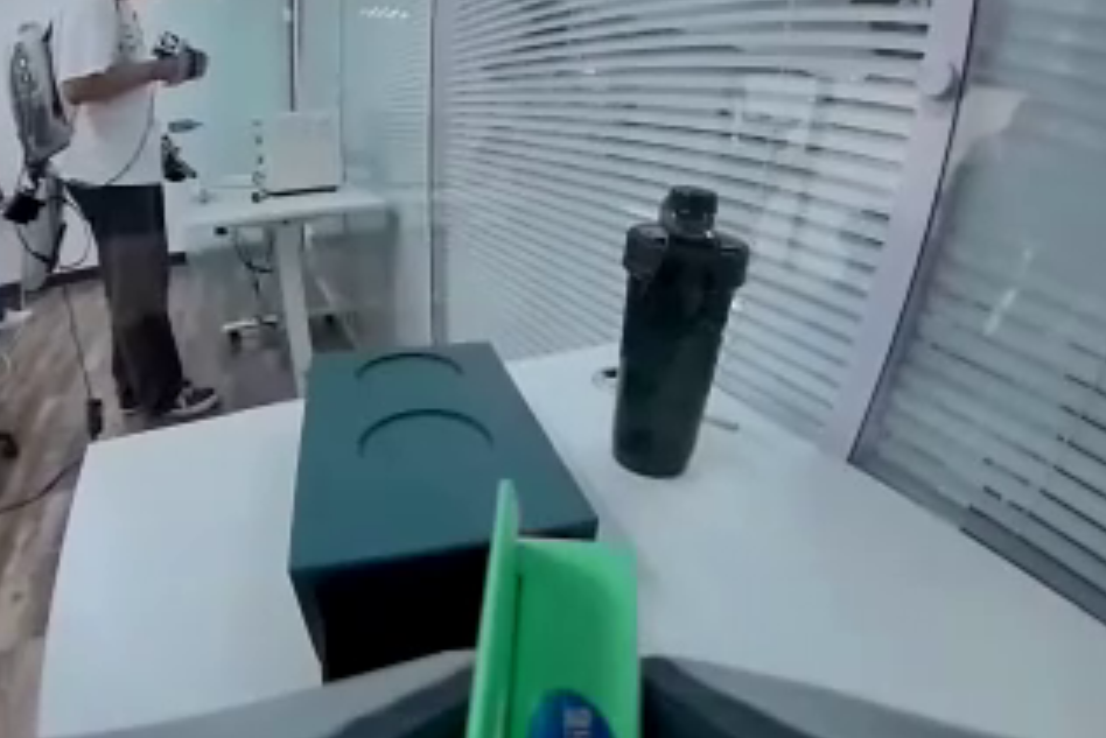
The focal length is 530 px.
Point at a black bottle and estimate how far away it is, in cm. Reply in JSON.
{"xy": [666, 344], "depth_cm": 35.8}
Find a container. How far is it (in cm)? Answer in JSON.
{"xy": [432, 470], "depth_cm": 28.9}
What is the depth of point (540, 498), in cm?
27.3
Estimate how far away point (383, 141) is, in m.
1.558
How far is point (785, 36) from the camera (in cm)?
41.9
